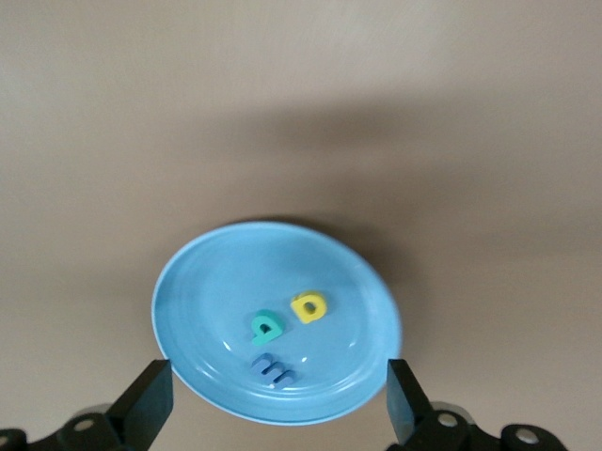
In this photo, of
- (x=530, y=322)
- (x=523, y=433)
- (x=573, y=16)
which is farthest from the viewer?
(x=530, y=322)

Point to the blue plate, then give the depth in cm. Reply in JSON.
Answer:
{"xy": [216, 282], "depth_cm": 29.3}

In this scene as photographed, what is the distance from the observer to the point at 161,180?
271mm

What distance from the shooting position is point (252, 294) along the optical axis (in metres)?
0.30

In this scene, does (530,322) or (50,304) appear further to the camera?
(50,304)

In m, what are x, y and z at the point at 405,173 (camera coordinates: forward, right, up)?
(0.249, 0.070, 0.038)

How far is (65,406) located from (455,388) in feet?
1.31

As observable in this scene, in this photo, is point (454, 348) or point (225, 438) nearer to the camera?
point (454, 348)

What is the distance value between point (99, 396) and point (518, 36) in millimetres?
472

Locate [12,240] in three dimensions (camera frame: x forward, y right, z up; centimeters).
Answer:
(30.7, -24.8, -0.9)

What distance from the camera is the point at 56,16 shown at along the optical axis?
0.763ft

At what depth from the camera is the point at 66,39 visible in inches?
9.35

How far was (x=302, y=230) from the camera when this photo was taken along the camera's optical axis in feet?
0.81

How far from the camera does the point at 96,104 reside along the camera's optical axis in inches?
9.95

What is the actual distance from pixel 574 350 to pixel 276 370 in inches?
9.68

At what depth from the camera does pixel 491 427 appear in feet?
1.09

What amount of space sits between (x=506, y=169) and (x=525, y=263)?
0.07 metres

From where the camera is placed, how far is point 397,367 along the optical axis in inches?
5.47
